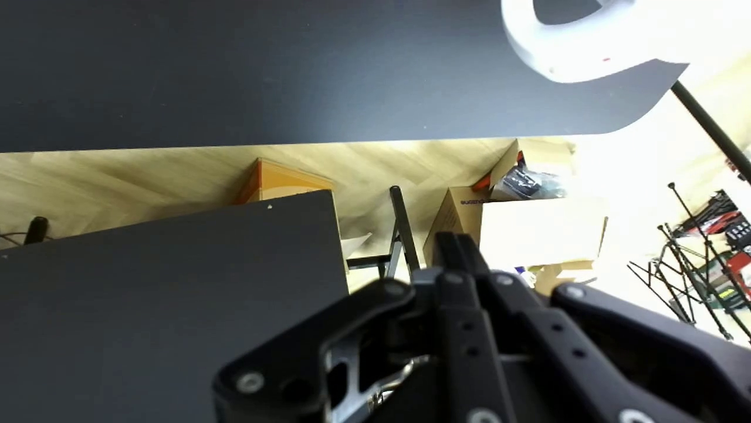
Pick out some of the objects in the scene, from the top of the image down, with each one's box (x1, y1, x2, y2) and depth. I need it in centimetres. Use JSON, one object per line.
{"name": "white curved plastic object", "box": [501, 0, 708, 83], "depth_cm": 24.0}
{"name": "black metal pole", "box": [671, 81, 751, 184], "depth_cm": 88.8}
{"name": "open cardboard box", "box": [489, 139, 574, 201], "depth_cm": 173.1}
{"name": "orange cardboard box", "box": [234, 158, 333, 204], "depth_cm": 149.5}
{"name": "clear plastic bag", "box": [490, 163, 567, 200], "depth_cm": 173.9}
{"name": "black metal pole", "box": [390, 186, 420, 280], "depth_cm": 170.6}
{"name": "open cardboard box", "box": [424, 187, 607, 269], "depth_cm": 170.4}
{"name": "black metal pole", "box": [658, 225, 733, 340], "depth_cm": 273.8}

